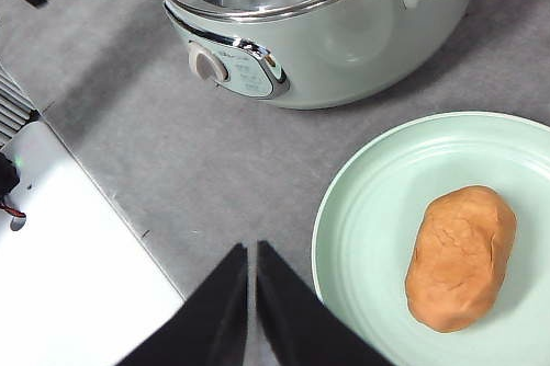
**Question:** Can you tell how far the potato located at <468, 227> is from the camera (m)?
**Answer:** approx. 0.292 m

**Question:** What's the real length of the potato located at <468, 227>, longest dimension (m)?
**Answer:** approx. 0.090 m

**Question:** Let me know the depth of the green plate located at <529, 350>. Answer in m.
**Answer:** approx. 0.294 m

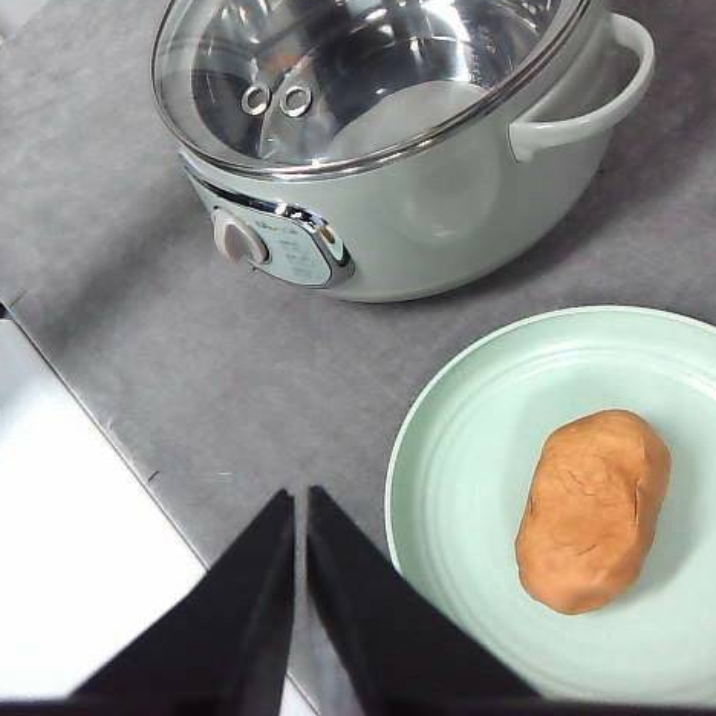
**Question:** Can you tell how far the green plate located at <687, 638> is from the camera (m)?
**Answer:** approx. 0.294 m

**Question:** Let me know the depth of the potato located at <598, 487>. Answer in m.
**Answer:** approx. 0.289 m

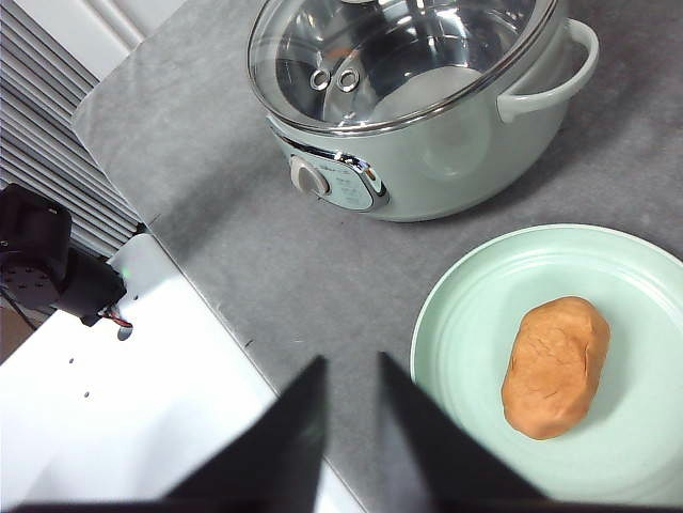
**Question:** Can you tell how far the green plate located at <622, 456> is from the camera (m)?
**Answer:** approx. 0.294 m

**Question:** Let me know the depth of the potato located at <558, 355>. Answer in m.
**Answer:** approx. 0.288 m

